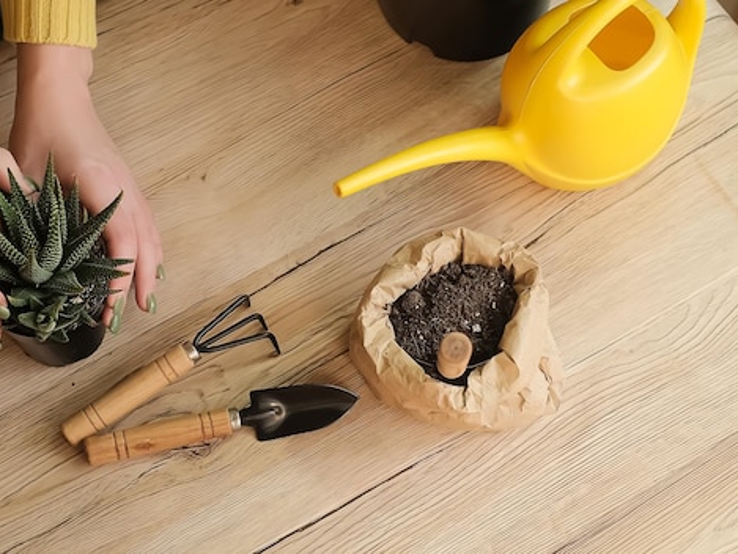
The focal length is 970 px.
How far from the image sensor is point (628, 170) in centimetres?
90

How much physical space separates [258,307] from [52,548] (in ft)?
0.87

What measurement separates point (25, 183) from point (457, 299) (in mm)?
365

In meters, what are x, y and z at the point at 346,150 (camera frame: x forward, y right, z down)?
(0.92, -0.02, -0.12)

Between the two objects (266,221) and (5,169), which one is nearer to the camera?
(5,169)

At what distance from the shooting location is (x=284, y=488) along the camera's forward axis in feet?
2.64

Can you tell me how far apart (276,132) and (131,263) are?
0.71ft

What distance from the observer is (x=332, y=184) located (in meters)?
0.91

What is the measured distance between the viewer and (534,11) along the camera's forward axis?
3.02ft

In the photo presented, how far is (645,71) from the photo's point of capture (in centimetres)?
82

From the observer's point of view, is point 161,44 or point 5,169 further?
point 161,44

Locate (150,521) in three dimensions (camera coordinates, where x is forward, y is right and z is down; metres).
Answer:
(0.79, -0.18, 0.20)

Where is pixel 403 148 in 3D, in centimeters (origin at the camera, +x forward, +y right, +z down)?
(93, 3, -12)

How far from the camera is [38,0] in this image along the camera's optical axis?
82 cm

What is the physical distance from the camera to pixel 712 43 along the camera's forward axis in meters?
0.98

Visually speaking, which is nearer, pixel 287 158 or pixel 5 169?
pixel 5 169

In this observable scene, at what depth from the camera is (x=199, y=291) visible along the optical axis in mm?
867

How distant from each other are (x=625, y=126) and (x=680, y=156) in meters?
0.12

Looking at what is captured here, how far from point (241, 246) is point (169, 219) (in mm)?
73

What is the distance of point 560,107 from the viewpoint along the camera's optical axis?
82 centimetres

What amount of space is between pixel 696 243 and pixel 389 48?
1.14ft
